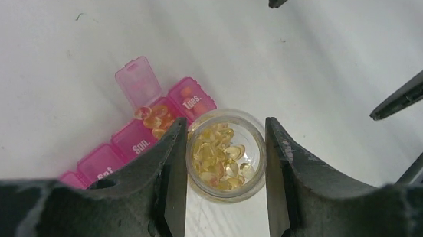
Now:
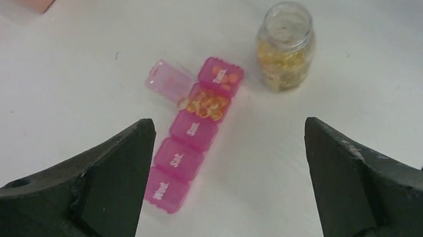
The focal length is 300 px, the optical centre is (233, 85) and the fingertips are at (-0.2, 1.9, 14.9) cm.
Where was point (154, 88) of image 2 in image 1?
[122, 83]
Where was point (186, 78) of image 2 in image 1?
[157, 87]
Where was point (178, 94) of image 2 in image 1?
[140, 100]
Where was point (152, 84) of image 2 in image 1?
[122, 78]
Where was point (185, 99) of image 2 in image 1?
[147, 109]
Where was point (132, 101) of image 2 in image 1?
[75, 78]
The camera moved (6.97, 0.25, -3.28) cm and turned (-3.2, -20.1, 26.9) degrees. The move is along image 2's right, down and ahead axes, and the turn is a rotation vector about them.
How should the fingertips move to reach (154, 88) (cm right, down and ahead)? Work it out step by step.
In image 1: (122, 83)
Lens distortion: small
Corrected for the turn = (122, 83) rotated by (3.2, 20.1, -26.9) degrees = (235, 91)
Parallax in x = 235 − 154 = 81 px
Pixels from centre = 235 − 233 = 2 px
Depth = (focal length × move right − pixels from centre × move ahead) ÷ parallax = (300 × 6.97 − 2 × (-3.28)) ÷ 81 = (2091 − (-6.56)) ÷ 81 = 2097.56 ÷ 81 = 25.9 cm
Right of the camera = (x − centre x) × depth ÷ focal length = (154 − 233) × 25.9 ÷ 300 = -6.8 cm
Down from the camera = (y − centre y) × depth ÷ focal length = (88 − 85) × 25.9 ÷ 300 = 0.3 cm
From the fingertips = (right, down, depth) − fingertips = (-6.8, 0.3, 25.9) − (-0.2, 1.9, 14.9) = (-6.6, -1.6, 11.0) cm
Is that point where the fingertips would close? no
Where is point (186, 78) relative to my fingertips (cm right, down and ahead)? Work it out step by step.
In image 1: (157, 87)
Lens distortion: small
Corrected for the turn = (157, 87) rotated by (3.2, 20.1, -26.9) degrees = (265, 80)
Parallax in x = 265 − 186 = 79 px
Pixels from centre = 265 − 233 = 32 px
Depth = (focal length × move right − pixels from centre × move ahead) ÷ parallax = (300 × 6.97 − 32 × (-3.28)) ÷ 79 = (2091 − (-104.96)) ÷ 79 = 2195.96 ÷ 79 = 27.8 cm
Right of the camera = (x − centre x) × depth ÷ focal length = (186 − 233) × 27.8 ÷ 300 = -4.4 cm
Down from the camera = (y − centre y) × depth ÷ focal length = (78 − 85) × 27.8 ÷ 300 = -0.6 cm
From the fingertips = (right, down, depth) − fingertips = (-4.4, -0.6, 27.8) − (-0.2, 1.9, 14.9) = (-4.2, -2.5, 12.9) cm
Is that point where the fingertips would close? no
